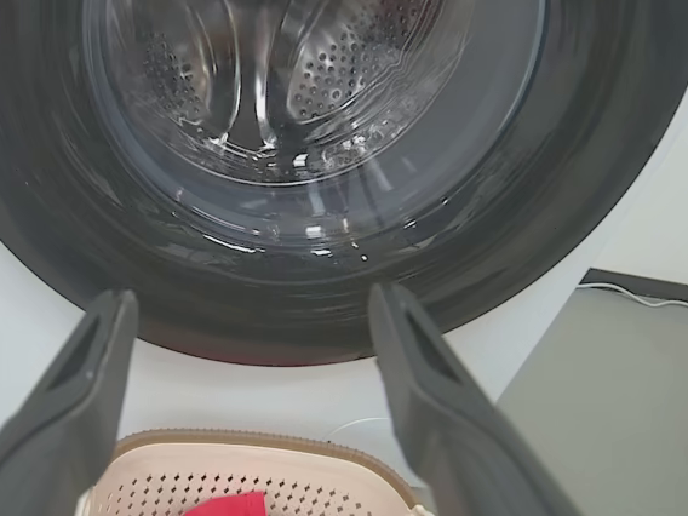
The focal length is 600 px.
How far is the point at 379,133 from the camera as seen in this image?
0.46 m

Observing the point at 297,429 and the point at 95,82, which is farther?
the point at 297,429

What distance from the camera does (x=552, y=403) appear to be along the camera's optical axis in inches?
38.35

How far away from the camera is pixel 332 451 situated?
1.858 ft

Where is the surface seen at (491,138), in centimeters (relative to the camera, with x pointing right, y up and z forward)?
(10.5, 8.8, 44.1)

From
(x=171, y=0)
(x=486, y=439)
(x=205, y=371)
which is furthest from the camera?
(x=205, y=371)

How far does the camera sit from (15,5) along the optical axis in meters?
0.31

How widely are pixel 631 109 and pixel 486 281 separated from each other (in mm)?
161

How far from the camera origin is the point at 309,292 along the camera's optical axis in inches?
18.64

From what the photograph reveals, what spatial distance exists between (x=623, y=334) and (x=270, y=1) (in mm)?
1049

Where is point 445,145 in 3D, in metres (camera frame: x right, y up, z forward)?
(0.076, 0.086, 0.459)

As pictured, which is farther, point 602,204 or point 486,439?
point 602,204

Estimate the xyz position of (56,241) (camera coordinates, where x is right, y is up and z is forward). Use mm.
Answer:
(-207, 11, 398)

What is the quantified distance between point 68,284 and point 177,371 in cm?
15.7

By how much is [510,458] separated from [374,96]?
15.96 inches

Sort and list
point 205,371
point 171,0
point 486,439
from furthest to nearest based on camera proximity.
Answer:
point 205,371 → point 171,0 → point 486,439

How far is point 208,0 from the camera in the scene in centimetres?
38.0

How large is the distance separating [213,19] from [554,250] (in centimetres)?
31.0

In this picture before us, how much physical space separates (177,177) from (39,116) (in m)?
0.11

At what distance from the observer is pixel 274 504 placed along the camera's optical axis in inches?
22.51

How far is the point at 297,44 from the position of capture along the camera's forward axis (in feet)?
1.36

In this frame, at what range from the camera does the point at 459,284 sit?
0.49m
